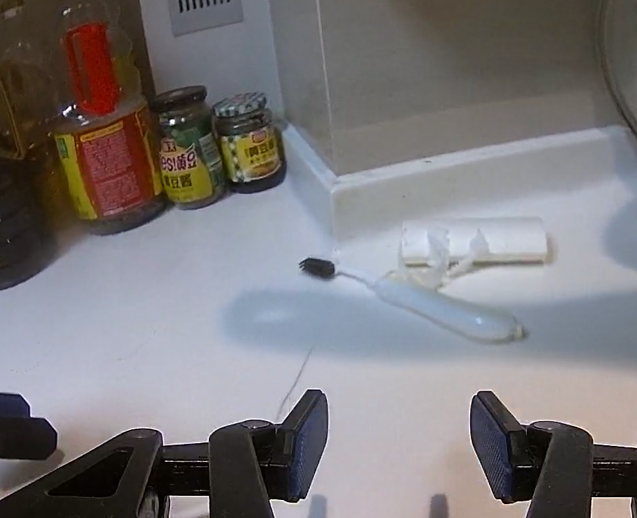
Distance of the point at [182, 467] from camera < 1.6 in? no
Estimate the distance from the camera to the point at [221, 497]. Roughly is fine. 3 in
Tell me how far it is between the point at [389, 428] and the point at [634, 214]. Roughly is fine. 13 in
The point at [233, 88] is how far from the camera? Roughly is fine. 23 in
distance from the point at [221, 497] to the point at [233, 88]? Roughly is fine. 22 in
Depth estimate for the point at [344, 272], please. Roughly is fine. 16 in
